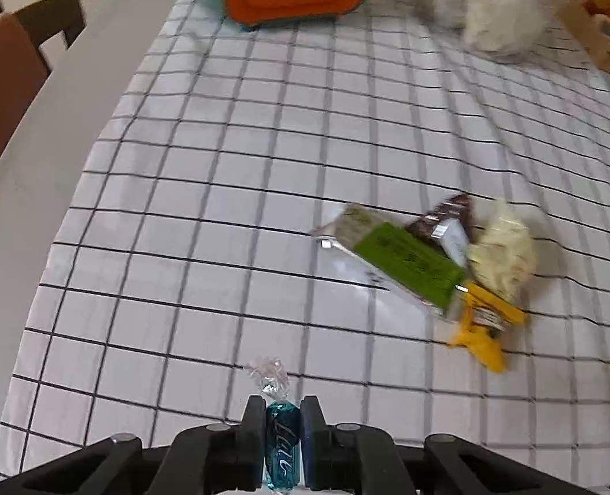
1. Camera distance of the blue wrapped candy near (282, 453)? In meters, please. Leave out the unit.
0.122
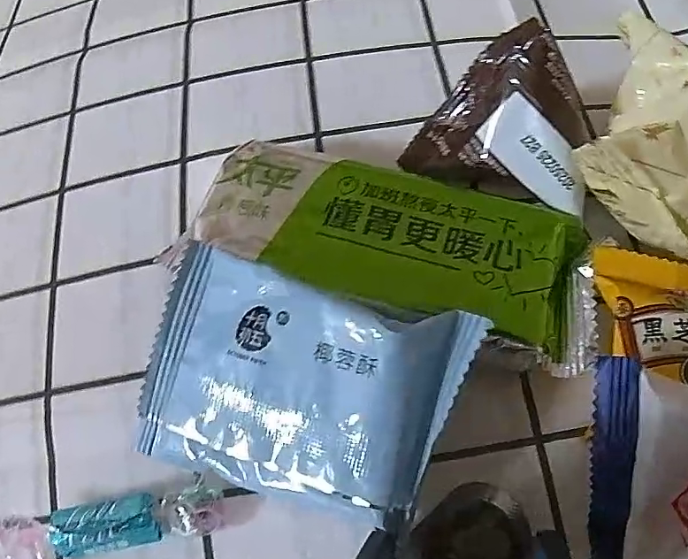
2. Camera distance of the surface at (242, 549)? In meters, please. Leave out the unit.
0.163
